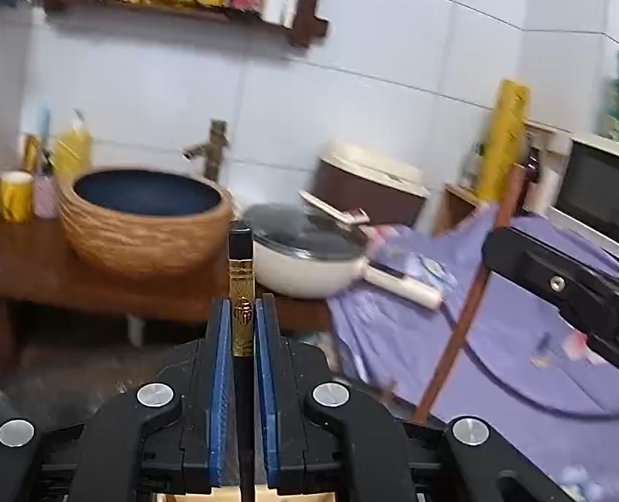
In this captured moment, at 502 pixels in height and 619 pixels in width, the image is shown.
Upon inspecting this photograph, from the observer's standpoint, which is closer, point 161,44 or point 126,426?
point 126,426

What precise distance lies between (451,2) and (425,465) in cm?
141.3

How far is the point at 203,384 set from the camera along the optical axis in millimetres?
90

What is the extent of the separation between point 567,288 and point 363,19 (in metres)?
1.195

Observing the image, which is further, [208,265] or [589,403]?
[208,265]

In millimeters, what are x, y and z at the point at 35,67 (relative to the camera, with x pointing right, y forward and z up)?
(-712, 953, 470)

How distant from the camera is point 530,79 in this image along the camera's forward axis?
1.258 meters

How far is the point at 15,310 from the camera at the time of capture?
80.3cm

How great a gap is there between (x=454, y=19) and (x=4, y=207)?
54.12 inches

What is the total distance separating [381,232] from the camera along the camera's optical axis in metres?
1.070

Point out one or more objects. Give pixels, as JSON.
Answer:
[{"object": "gold patterned band", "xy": [243, 286]}]

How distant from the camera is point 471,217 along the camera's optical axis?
1.322m

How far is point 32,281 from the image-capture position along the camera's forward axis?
74.1 centimetres

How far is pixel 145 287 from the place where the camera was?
83.7cm

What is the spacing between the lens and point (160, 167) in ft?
3.799

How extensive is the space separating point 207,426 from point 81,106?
1185mm

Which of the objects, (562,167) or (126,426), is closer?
(126,426)

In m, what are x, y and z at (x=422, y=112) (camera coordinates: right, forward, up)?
(0.350, 1.296, 0.409)
